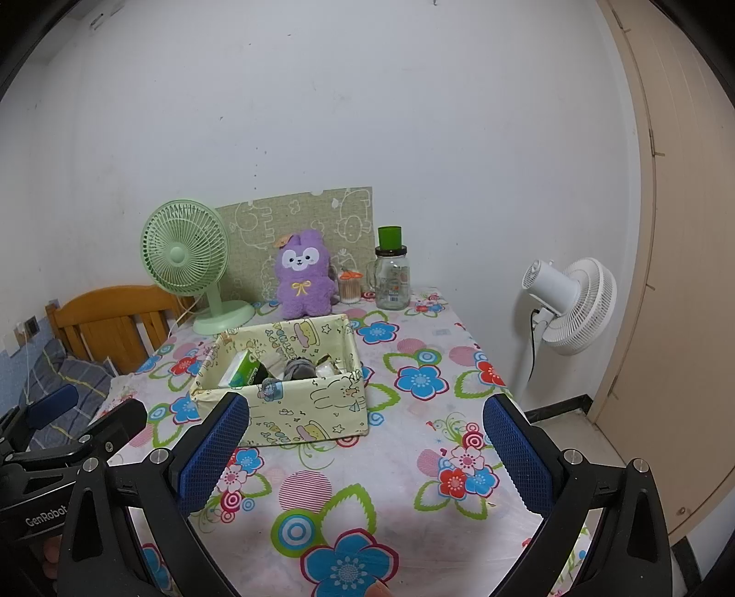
**Question:** In this image, is the spot at pixel column 305, row 398 over 20 centimetres away from the camera? True or false?
**Answer:** True

**Question:** Is the pale yellow cartoon-print fabric box near column 294, row 413 nearer to the camera than the green desk fan near column 185, row 266, or the other way round?
**Answer:** The pale yellow cartoon-print fabric box

**Question:** which is deeper the cotton-swab jar near column 350, row 286 or the floral tablecloth near column 413, row 413
**Answer:** The cotton-swab jar

**Question:** Determine whether the white floor fan near column 569, row 306 is located at a distance greater than 100 centimetres from the camera. True or false?
**Answer:** False

**Question:** At what distance from the camera does the purple plush bunny near column 304, row 274 appear? A rough figure will do.
**Answer:** 64 centimetres

**Question:** Compute the depth of the tissue pack near column 243, row 369 in camera coordinates. A rough figure will do.
**Answer:** 29 centimetres

**Question:** Find the depth of the spot at pixel column 384, row 154. A rough figure will do.
**Answer:** 64 centimetres

